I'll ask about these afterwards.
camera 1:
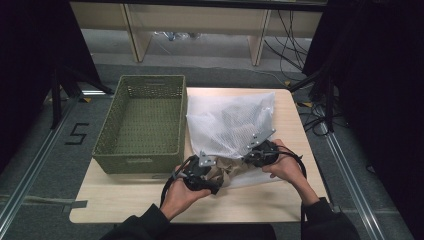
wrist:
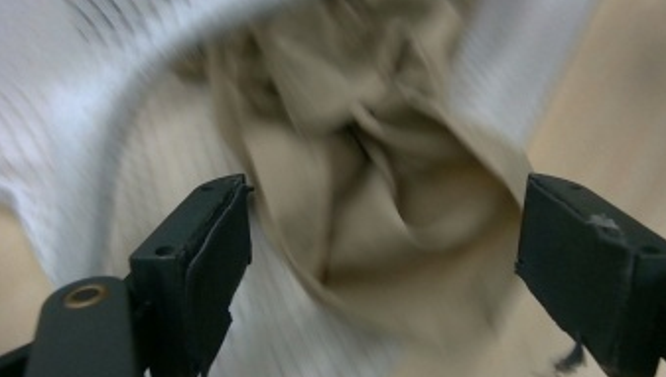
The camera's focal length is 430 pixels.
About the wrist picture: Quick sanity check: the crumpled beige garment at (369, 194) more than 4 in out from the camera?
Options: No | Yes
Yes
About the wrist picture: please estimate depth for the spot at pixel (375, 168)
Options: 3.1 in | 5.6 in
5.6 in
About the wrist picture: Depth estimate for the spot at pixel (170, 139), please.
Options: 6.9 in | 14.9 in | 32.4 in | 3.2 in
6.9 in
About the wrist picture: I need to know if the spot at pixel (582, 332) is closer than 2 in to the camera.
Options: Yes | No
No
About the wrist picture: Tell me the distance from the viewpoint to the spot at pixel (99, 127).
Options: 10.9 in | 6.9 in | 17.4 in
6.9 in
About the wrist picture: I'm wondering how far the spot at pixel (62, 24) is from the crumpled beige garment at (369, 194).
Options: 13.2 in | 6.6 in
6.6 in
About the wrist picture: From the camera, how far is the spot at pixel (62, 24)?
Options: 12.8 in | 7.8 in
7.8 in
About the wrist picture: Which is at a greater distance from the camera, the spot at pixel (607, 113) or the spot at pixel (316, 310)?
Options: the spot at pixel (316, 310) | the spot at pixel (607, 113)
the spot at pixel (607, 113)
